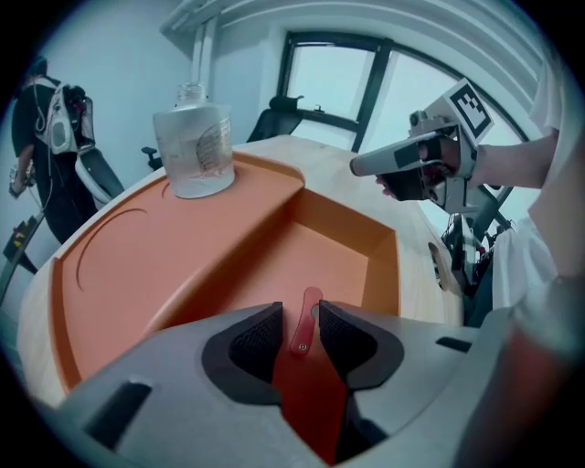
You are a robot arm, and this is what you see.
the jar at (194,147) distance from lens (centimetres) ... 8
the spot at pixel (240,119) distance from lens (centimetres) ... 115
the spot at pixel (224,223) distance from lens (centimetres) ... 9
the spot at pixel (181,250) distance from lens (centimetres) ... 7
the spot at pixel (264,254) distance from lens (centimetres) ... 15
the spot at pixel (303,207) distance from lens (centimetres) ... 17
